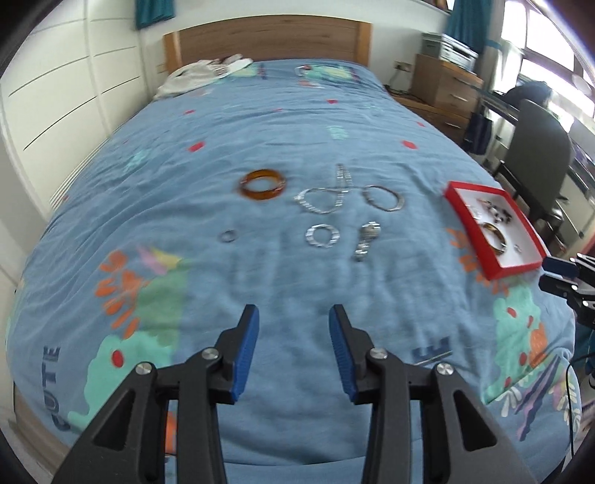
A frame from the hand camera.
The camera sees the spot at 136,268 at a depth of two hundred seventy millimetres.
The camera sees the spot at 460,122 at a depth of one thousand three hundred twenty millimetres.
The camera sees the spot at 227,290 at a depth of two hundred fifty-nine millimetres.
